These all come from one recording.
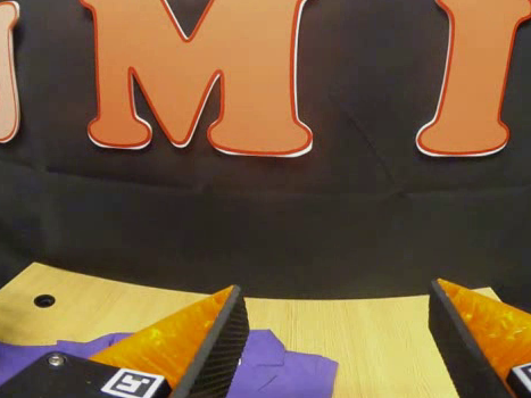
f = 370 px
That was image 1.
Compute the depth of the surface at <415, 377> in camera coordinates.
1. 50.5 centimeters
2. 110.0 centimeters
1. 50.5 centimeters

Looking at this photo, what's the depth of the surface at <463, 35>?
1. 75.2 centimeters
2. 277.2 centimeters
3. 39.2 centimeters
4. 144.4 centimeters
3. 39.2 centimeters

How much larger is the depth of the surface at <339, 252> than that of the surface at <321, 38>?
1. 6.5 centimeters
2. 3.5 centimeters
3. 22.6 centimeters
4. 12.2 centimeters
3. 22.6 centimeters

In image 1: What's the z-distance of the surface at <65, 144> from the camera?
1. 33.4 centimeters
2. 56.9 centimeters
2. 56.9 centimeters

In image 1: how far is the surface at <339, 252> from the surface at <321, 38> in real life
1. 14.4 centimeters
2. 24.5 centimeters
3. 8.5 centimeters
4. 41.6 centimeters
4. 41.6 centimeters

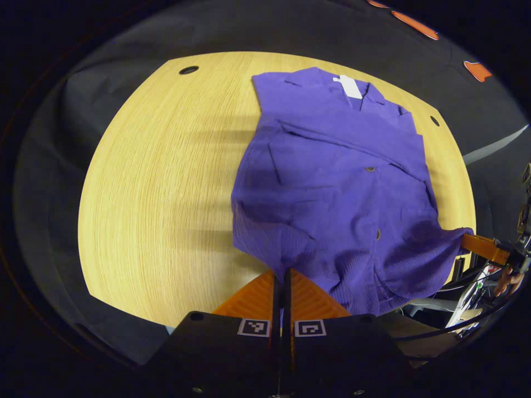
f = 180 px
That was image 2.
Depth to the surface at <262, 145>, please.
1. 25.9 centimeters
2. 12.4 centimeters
1. 25.9 centimeters

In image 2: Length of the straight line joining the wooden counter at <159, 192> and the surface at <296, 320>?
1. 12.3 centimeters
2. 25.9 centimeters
2. 25.9 centimeters

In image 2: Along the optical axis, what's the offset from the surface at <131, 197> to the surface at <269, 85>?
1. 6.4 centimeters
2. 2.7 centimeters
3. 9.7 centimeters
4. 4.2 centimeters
1. 6.4 centimeters

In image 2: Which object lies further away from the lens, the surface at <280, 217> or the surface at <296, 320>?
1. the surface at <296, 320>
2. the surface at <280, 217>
2. the surface at <280, 217>

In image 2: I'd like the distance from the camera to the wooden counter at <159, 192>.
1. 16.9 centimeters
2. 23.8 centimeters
2. 23.8 centimeters

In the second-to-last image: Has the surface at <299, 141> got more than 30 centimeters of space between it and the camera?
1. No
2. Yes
2. Yes

